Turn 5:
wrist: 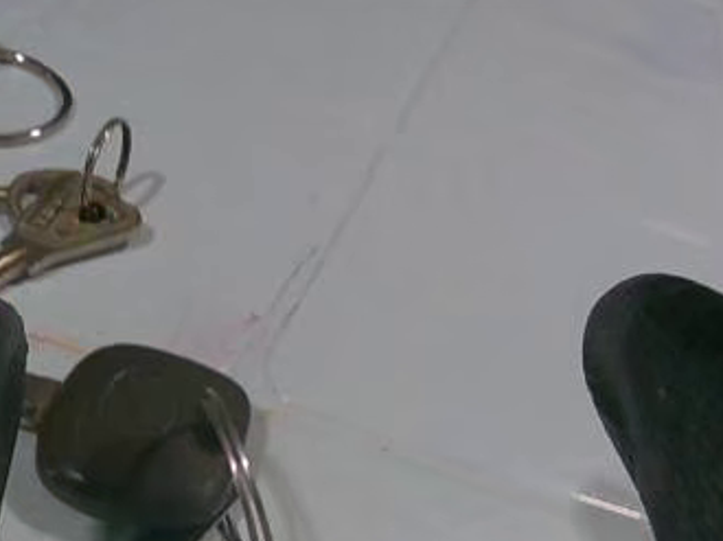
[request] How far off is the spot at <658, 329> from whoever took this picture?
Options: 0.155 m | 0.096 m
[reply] 0.096 m
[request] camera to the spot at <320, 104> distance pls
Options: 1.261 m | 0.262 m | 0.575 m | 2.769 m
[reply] 0.262 m
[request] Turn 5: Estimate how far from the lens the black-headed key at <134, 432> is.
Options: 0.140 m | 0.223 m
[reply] 0.140 m
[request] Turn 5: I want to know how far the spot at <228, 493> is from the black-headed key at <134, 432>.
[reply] 0.019 m
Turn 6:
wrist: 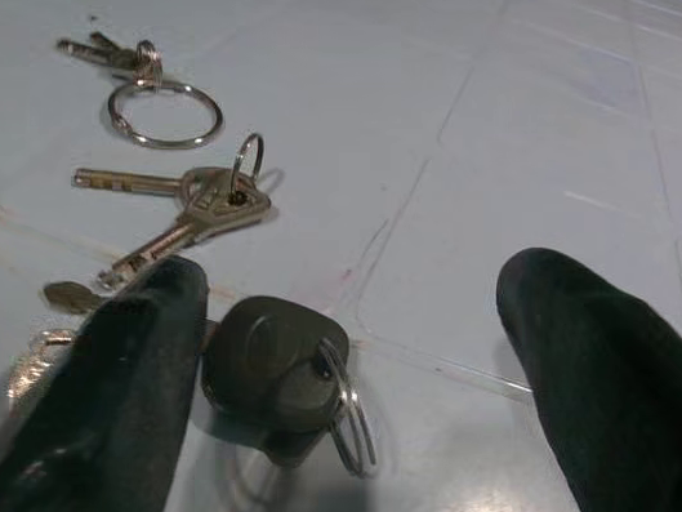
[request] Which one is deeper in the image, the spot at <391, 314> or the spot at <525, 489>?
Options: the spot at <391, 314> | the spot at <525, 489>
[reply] the spot at <391, 314>
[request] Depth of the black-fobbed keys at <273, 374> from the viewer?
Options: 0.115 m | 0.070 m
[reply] 0.115 m
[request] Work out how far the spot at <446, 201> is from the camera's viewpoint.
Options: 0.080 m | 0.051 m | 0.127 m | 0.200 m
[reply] 0.200 m
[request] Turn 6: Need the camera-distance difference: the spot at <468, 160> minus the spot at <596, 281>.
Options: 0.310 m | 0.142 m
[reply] 0.142 m
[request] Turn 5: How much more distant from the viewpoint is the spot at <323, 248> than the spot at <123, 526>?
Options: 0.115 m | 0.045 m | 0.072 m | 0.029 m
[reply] 0.072 m
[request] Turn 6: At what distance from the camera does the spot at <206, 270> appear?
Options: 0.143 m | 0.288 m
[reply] 0.143 m
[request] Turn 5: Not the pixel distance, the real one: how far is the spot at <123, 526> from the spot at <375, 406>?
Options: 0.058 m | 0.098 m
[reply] 0.058 m
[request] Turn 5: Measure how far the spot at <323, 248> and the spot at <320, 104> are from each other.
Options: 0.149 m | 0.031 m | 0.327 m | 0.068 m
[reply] 0.068 m
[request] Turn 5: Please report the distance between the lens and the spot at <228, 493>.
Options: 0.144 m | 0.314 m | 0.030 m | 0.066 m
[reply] 0.144 m
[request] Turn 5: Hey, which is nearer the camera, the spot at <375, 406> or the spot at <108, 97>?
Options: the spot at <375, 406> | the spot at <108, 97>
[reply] the spot at <375, 406>
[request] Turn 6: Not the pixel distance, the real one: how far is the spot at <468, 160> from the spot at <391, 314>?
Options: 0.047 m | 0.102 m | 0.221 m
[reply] 0.102 m
